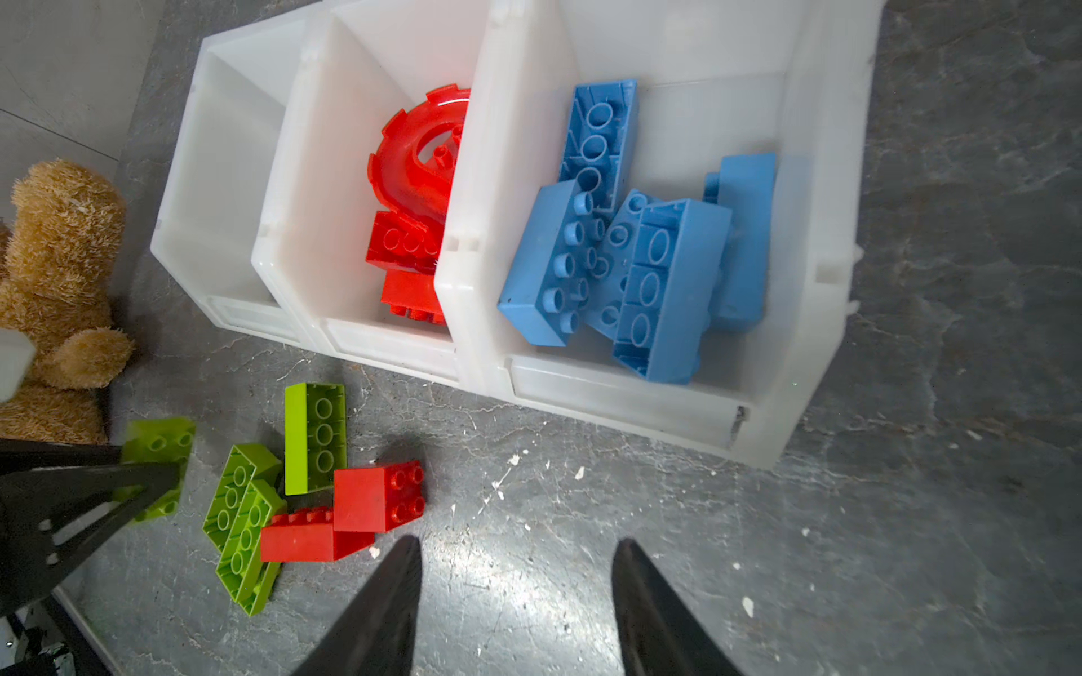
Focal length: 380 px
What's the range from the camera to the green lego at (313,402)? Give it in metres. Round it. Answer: 0.24 metres.
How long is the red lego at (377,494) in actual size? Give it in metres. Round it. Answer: 0.05 metres.
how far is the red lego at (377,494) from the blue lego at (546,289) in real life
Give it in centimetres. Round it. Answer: 14 centimetres.
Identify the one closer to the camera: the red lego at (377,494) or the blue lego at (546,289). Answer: The blue lego.
